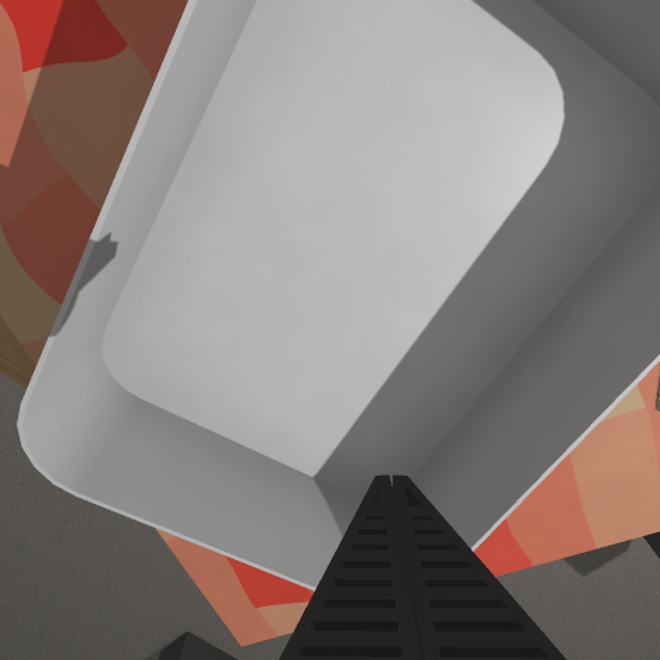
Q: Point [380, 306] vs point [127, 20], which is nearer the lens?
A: It looks like point [127, 20] is nearer.
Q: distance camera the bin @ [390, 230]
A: 24.3 cm.
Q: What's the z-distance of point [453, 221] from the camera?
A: Maybe 24.1 cm.
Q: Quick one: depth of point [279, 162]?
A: About 22.9 cm from the camera.
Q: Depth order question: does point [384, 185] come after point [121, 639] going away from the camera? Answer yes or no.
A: no
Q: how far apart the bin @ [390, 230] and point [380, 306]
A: Roughly 4.2 cm in a straight line.
